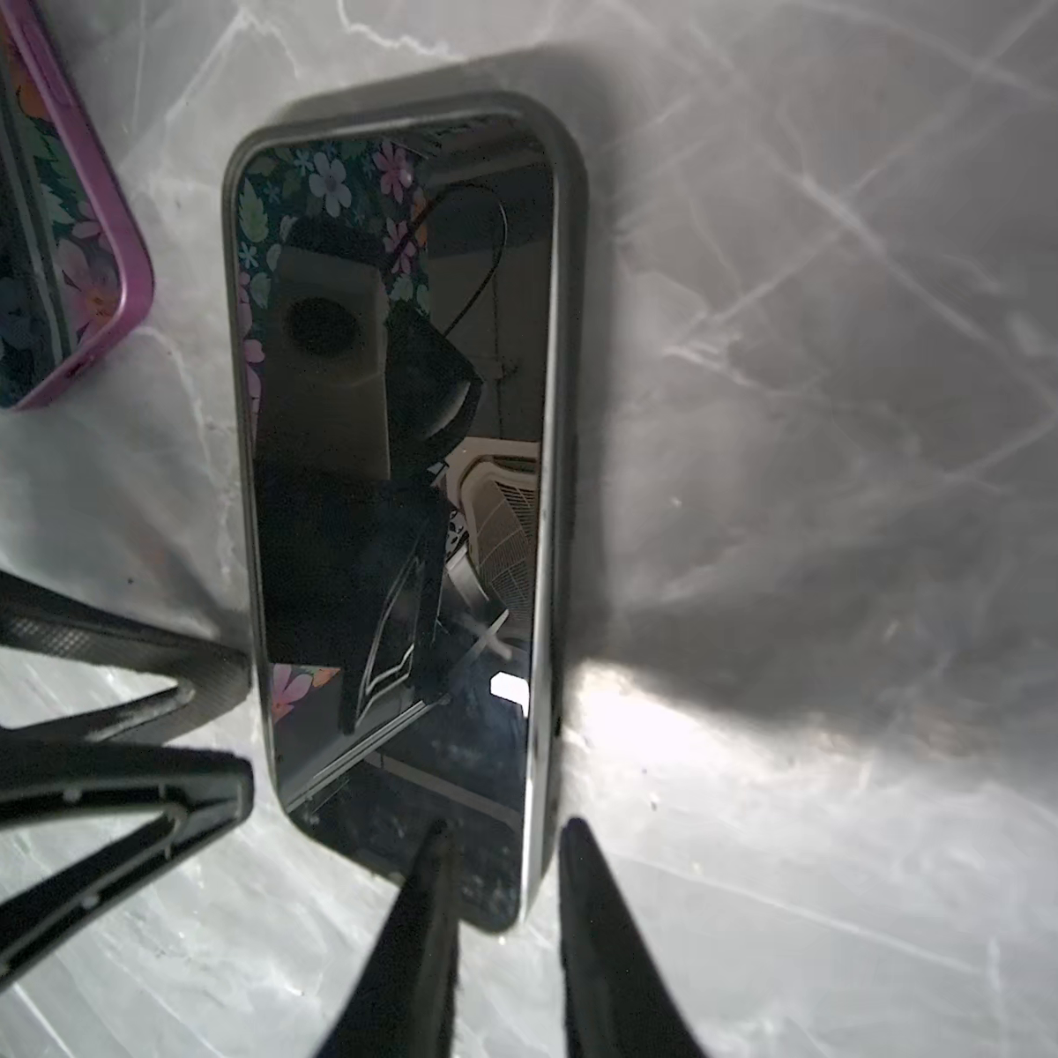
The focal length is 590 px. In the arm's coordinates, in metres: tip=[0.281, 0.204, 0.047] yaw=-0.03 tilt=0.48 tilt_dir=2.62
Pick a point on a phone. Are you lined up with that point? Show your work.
Phone: pixel (404, 475)
Where the gripper would land: (547, 752)
Error right in the picture ≈ -0.030 m
Error up in the picture ≈ 0.051 m
Picture right, in the arm's axes = (cos(yaw), sin(yaw)) = (cos(-0.03), sin(-0.03)) = (1.000, -0.030)
Picture up, in the arm's axes = (-sin(yaw), cos(yaw)) = (0.030, 1.000)
Move = error right * picture right + error up * picture up = -0.030 * (1.000, -0.030) + 0.051 * (0.030, 1.000) = (-0.028, 0.052) m
Goal = tip + move = (0.281, 0.204) + (-0.028, 0.052) = (0.253, 0.256) m
Distance to move = sqrt((-0.028)^2 + 0.052^2) = 0.059 m
Lined up (within 0.02 m)? 0.059 >= 0.02, so no
